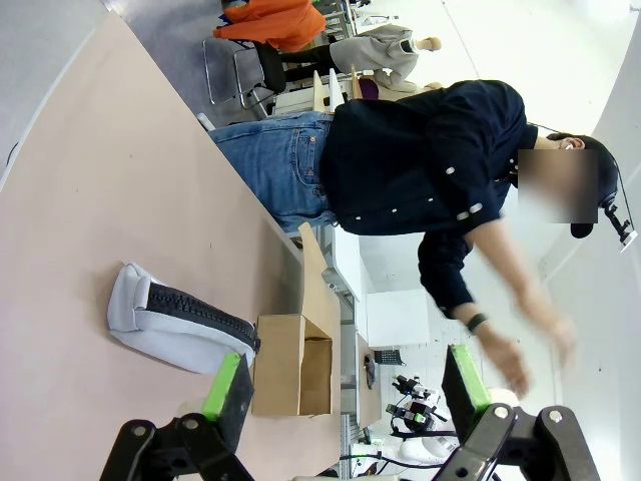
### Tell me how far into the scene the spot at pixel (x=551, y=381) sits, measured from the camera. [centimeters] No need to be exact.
288 centimeters

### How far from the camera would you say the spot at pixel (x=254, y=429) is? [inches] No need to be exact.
23 inches

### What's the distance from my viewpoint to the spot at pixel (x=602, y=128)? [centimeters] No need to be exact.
205 centimeters

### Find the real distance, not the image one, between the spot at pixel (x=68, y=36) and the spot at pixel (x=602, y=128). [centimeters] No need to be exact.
329 centimeters

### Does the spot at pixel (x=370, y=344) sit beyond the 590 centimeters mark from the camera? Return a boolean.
false

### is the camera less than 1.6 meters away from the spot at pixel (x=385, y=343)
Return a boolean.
false

